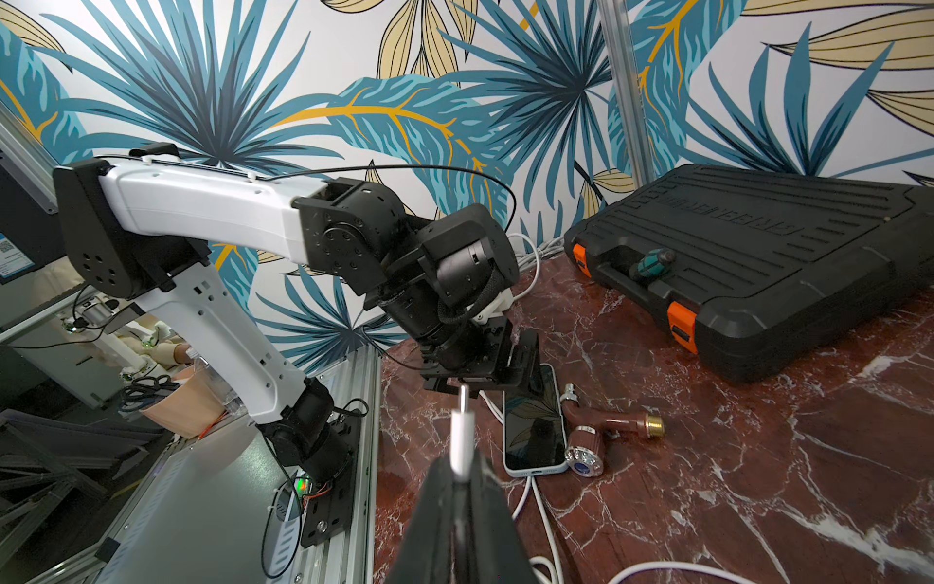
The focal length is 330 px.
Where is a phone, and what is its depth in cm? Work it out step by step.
Location: (533, 427)
Opposite edges: (504, 422), (563, 419)
Span in pixels = √((563 − 504)² + (422 − 419)²) = 59 px
Physical span ≈ 7.3 cm
Depth = focal length × physical span ÷ span in pixels = 330 × 7.3 ÷ 59 = 40.8 cm
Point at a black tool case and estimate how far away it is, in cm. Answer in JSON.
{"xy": [802, 254], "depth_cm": 34.3}
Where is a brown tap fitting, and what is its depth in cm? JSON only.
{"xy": [588, 420], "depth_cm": 36.9}
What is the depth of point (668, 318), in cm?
39.8
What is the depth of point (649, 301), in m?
0.426
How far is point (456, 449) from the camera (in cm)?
9.0
